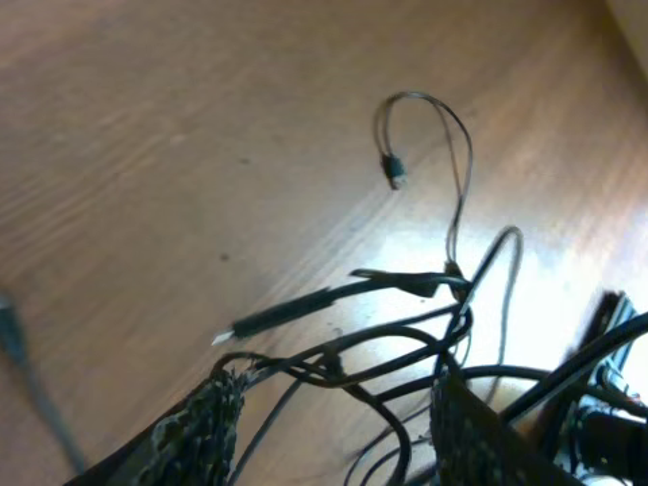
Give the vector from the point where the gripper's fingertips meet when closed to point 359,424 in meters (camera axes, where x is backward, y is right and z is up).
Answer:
(-0.293, 0.029, -0.128)

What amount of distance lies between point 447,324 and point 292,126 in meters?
0.249

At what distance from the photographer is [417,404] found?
16.47 inches

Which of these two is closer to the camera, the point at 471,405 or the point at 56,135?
the point at 471,405

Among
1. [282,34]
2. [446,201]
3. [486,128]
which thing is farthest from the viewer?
[486,128]

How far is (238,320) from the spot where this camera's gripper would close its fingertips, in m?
0.265

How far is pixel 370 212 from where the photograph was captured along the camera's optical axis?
415 millimetres

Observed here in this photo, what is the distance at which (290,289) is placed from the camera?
37.2 cm

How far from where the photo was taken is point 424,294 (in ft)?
1.428

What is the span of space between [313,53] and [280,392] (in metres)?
0.302

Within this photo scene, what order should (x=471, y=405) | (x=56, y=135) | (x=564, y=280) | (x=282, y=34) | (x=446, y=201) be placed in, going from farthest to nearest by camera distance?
(x=564, y=280)
(x=446, y=201)
(x=282, y=34)
(x=56, y=135)
(x=471, y=405)

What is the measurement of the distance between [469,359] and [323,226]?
0.706 ft

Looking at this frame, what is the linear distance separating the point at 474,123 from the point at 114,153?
1.221 ft

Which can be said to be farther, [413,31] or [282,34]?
[413,31]

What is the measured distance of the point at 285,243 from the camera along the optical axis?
37.4 centimetres

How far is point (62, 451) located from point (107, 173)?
0.188 metres

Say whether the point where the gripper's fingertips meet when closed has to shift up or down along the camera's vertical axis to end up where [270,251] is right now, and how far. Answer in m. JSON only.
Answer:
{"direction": "up", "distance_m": 0.027}

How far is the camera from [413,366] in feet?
1.379

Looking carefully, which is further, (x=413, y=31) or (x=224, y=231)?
(x=413, y=31)

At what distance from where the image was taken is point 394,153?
0.437 m

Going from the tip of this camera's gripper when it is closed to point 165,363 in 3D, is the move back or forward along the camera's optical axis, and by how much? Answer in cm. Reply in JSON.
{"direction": "forward", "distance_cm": 22.7}

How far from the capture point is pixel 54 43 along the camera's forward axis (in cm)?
31.3

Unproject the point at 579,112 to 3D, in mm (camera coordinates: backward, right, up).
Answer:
(-589, 356, 181)

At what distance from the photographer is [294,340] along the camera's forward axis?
369mm

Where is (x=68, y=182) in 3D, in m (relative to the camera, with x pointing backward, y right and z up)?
(-0.308, -0.175, 0.041)

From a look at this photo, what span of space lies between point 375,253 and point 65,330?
0.836 feet

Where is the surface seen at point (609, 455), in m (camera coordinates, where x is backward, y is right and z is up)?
(-0.442, 0.300, -0.224)
